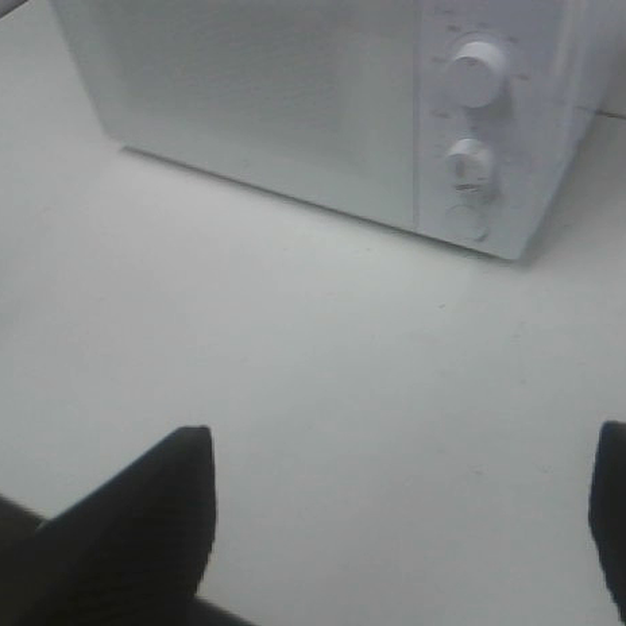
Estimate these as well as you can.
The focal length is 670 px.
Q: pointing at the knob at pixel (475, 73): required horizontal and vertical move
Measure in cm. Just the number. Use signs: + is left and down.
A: (-5.3, -5.2)
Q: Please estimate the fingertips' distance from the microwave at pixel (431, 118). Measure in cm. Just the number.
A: 39.6
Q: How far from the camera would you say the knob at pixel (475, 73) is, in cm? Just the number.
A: 42.3
